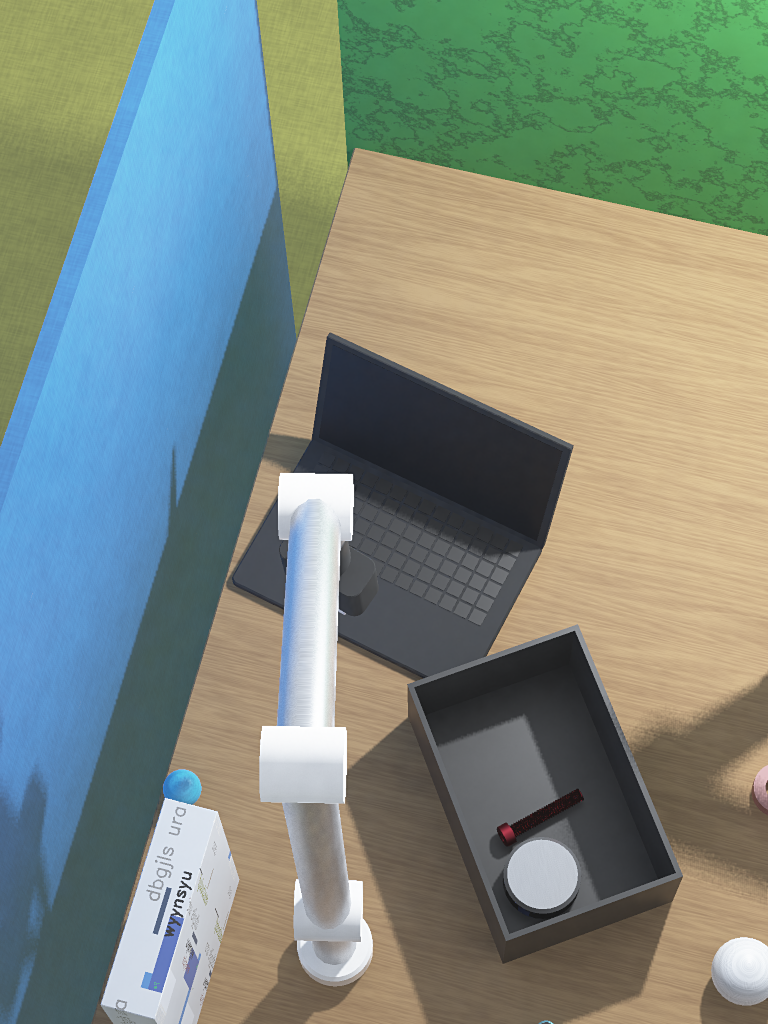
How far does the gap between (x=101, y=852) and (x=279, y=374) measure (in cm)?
83.5

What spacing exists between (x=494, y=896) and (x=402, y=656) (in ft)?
1.10

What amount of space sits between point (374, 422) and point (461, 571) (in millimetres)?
200

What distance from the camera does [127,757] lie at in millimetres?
3041

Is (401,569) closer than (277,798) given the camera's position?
No

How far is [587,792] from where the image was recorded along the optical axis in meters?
2.66

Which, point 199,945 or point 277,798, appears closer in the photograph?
point 277,798

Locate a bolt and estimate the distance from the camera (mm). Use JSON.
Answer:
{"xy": [537, 817], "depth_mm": 2633}

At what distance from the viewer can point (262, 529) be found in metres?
2.78

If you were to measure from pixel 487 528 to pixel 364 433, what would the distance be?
0.18m

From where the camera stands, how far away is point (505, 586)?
2.75m

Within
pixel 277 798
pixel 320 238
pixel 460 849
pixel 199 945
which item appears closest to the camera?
pixel 277 798

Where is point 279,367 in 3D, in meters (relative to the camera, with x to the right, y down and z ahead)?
(-0.154, -0.213, 3.503)

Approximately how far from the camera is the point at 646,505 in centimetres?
279.4

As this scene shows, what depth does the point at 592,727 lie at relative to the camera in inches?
105.91

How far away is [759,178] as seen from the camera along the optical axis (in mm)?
2809

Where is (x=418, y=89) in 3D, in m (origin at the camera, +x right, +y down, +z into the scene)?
(0.041, -0.501, 2.819)

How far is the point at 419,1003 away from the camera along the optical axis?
258.0cm
